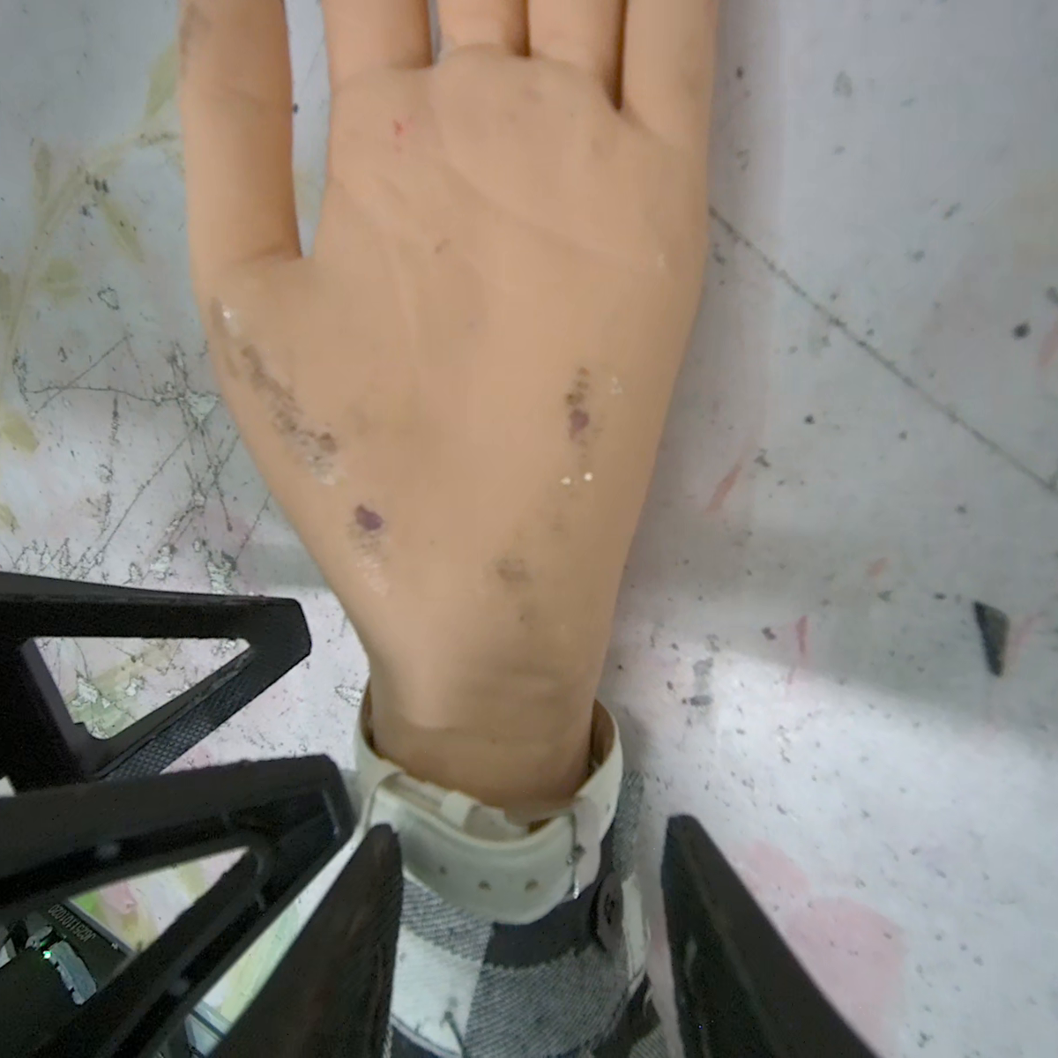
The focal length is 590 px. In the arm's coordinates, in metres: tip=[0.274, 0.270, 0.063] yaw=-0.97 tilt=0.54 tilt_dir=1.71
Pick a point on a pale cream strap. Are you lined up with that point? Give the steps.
Pale cream strap: pixel (501, 868)
Where the gripper would land: (531, 851)
Gap right in the image: about -0.004 m
Gap up in the image: about -0.002 m
Image right, in the arm's axes = (cos(yaw), sin(yaw)) = (cos(-0.97), sin(-0.97)) = (0.565, -0.825)
Image up, in the arm's axes = (-sin(yaw), cos(yaw)) = (0.825, 0.565)
Move = gap right * image right + gap up * image up = -0.004 * (0.565, -0.825) + (-0.002) * (0.825, 0.565) = (-0.004, 0.002) m
Target = tip + move = (0.274, 0.270) + (-0.004, 0.002) = (0.270, 0.272) m
Length of the move = sqrt((-0.004)^2 + 0.002^2) = 0.004 m
Lined up (within 0.02 m)? 0.004 < 0.02, so yes
